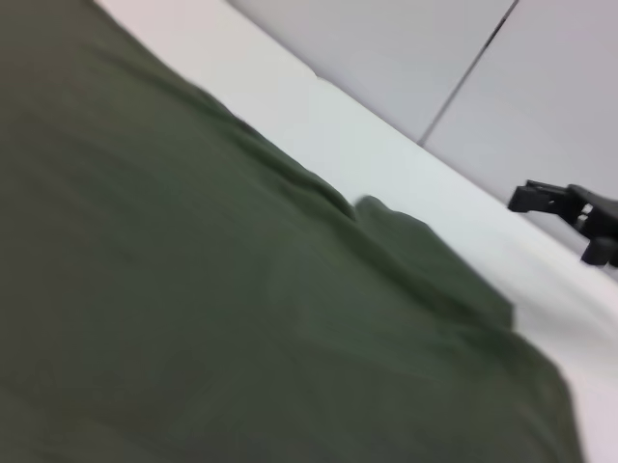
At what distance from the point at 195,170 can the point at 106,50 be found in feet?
0.594

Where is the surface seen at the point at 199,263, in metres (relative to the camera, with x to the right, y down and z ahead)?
(-0.069, 0.019, 0.397)

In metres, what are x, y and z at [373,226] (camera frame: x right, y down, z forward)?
(0.067, -0.008, 0.551)

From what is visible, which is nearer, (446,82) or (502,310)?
(502,310)

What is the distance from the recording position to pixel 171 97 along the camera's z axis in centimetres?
57.1

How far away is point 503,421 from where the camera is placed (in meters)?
0.419

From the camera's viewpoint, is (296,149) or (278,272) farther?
(296,149)

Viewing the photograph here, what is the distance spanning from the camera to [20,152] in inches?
15.56

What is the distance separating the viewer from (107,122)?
47.8 centimetres

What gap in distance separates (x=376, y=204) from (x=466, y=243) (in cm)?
12.7

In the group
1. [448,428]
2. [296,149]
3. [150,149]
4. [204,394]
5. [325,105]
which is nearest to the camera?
[204,394]

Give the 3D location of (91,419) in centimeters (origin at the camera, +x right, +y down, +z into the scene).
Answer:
(-9.7, 8.5, 27.2)

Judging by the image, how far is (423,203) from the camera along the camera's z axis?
2.243ft

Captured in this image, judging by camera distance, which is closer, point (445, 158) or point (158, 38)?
point (158, 38)

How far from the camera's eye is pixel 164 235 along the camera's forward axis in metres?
0.402

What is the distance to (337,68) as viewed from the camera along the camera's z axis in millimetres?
876

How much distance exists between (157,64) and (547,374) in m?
0.470

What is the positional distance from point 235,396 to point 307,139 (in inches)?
15.63

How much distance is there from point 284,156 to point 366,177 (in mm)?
123

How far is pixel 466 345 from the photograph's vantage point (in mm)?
473

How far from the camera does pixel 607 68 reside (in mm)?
722

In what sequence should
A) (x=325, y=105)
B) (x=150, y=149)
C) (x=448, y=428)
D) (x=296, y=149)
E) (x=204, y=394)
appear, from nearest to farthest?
1. (x=204, y=394)
2. (x=448, y=428)
3. (x=150, y=149)
4. (x=296, y=149)
5. (x=325, y=105)

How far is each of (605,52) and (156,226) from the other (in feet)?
1.970
